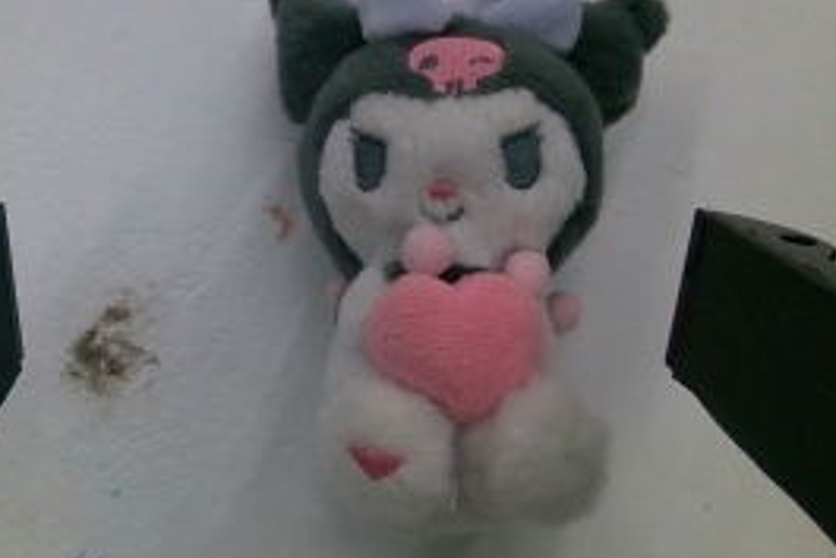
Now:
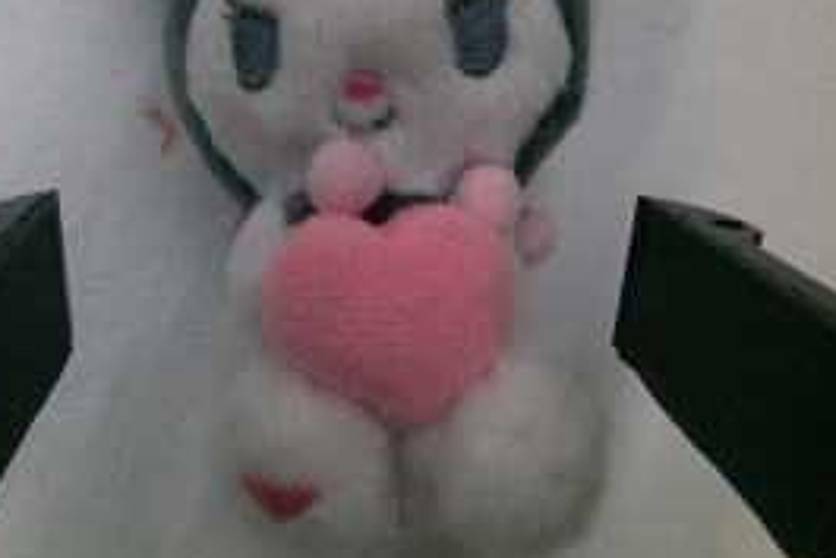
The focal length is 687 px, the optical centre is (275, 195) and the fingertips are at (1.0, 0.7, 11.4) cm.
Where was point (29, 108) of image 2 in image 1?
[181, 199]
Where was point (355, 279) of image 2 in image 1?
[434, 312]
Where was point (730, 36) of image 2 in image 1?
[727, 177]
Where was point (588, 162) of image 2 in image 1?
[612, 265]
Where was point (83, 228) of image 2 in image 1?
[215, 292]
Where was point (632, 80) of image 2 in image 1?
[649, 206]
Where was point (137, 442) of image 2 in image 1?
[245, 462]
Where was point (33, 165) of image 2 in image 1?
[180, 242]
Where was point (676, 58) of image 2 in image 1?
[685, 191]
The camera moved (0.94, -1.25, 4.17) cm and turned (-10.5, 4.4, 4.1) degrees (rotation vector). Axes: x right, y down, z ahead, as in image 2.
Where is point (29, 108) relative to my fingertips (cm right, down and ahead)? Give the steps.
In image 1: (181, 199)
Lens distortion: small
Without the rotation = (181, 199) rotated by (10.5, -4.4, -4.1) degrees = (121, 80)
Parallax in x = 121 - 29 = 92 px
Pixels from centre = 121 - 275 = -154 px
Depth = (focal length * move right - pixels from centre * move ahead) / parallax = (687 * 0.94 - (-154) * 4.17) / 92 = (645.78 - (-642.18)) / 92 = 1287.96 / 92 = 14.0 cm
Right of the camera = (x - centre x) * depth / focal length = (29 - 275) * 14.0 / 687 = -5.0 cm
Down from the camera = (y - centre y) * depth / focal length = (108 - 195) * 14.0 / 687 = -1.8 cm
Offset = (right, down, depth) - fingertips = (-5.0, -1.8, 14.0) - (1.0, 0.7, 11.4) = (-6.0, -2.5, 2.6) cm
If I closed now, would that point be between the fingertips? no
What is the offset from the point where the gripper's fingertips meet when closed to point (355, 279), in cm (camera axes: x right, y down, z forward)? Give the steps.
In image 1: (434, 312)
Lens distortion: small
Without the rotation = (434, 312) rotated by (10.5, -4.4, -4.1) degrees = (381, 175)
Parallax in y = 175 - 279 = -104 px
Pixels from centre = 175 - 195 = -20 px
Depth = (focal length * move down - pixels from centre * move ahead) / parallax = (687 * (-1.25) - (-20) * 4.17) / (-104) = (-858.75 - (-83.4)) / (-104) = -775.35 / (-104) = 7.5 cm
Right of the camera = (x - centre x) * depth / focal length = (355 - 275) * 7.5 / 687 = 0.9 cm
Down from the camera = (y - centre y) * depth / focal length = (279 - 195) * 7.5 / 687 = 0.9 cm
Offset = (right, down, depth) - fingertips = (0.9, 0.9, 7.5) - (1.0, 0.7, 11.4) = (-0.1, 0.2, -3.9) cm
If I closed now, would that point be between the fingertips? maybe
